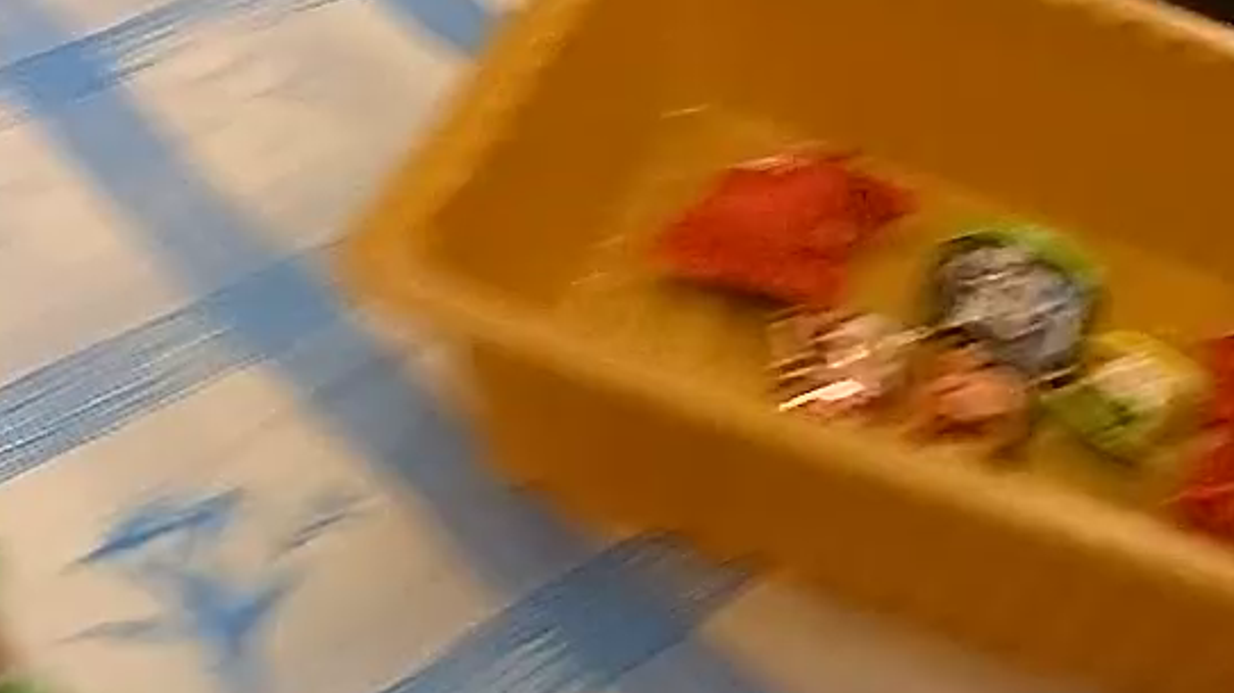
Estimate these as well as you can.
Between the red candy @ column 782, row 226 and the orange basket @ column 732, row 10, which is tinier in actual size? The red candy
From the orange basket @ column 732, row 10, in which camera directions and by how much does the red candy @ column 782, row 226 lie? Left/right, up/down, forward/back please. 15 millimetres right; 65 millimetres down; 53 millimetres back
